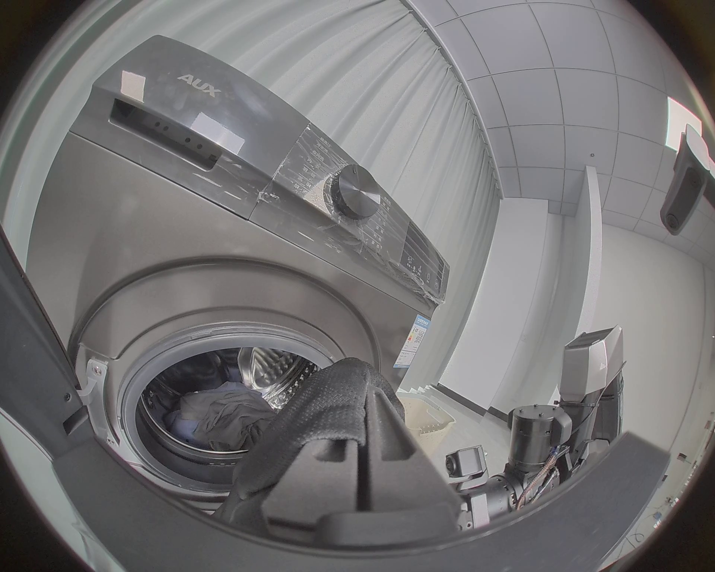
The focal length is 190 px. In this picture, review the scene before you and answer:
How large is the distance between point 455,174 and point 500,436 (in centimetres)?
247.3

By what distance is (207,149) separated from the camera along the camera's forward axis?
0.354 ft

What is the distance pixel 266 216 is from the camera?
0.511 feet

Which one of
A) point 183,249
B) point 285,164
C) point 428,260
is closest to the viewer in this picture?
point 183,249

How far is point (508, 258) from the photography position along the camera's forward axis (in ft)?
6.939

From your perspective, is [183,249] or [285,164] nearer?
[183,249]

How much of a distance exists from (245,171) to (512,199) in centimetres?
342.4

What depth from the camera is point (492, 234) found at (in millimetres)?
2290

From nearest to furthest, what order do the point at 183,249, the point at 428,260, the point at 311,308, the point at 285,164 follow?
the point at 183,249 → the point at 285,164 → the point at 311,308 → the point at 428,260

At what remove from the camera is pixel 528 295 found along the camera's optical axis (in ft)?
6.073

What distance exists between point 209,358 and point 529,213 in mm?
3446

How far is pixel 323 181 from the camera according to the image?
17.6 centimetres

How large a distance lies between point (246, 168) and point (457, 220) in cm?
177.8

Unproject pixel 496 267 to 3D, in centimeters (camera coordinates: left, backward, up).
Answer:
(-183.5, -219.0, 23.9)

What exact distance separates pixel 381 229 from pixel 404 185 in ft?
3.235

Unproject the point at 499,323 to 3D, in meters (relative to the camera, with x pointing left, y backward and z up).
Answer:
(-1.726, -1.984, -0.457)

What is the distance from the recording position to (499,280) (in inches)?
83.85

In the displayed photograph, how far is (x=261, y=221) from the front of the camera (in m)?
0.154

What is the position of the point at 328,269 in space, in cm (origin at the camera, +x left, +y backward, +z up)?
(3.1, -20.9, 1.7)

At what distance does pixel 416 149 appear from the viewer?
103.5cm

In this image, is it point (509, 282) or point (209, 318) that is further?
point (509, 282)

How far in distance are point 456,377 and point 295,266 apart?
8.469ft

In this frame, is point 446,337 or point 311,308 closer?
point 311,308
